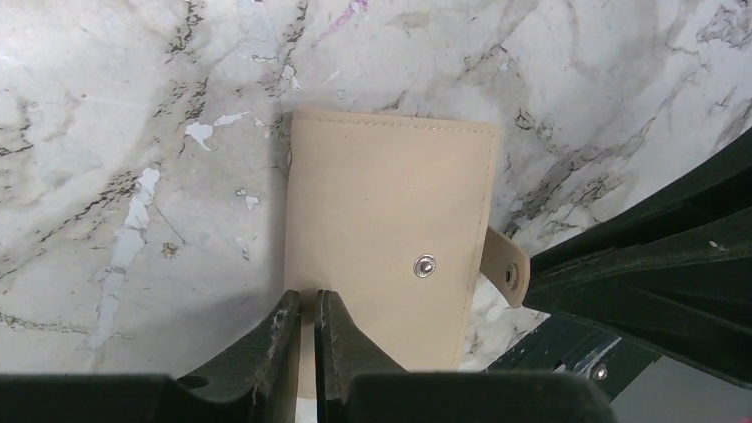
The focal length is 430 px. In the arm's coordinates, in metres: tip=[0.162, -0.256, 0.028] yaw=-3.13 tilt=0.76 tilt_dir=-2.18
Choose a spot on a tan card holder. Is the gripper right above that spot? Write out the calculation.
Tan card holder: at (386, 239)
Going straight down, the gripper lands at: (291, 283)
Error right in the picture ≈ 0.027 m
Error up in the picture ≈ 0.020 m
Picture right, in the arm's axes = (cos(yaw), sin(yaw)) = (cos(-3.13), sin(-3.13)) = (-1.000, -0.012)
Picture up, in the arm's axes = (-sin(yaw), cos(yaw)) = (0.012, -1.000)
Move = error right · picture right + error up · picture up = 0.027 · (-1.000, -0.012) + 0.020 · (0.012, -1.000) = (-0.027, -0.020) m
Goal = tip + move = (0.162, -0.256) + (-0.027, -0.020) = (0.135, -0.276) m
Distance to move = √((-0.027)² + (-0.020)²) = 0.034 m
Lined up (within 0.02 m)? 0.034 ≥ 0.02, so no
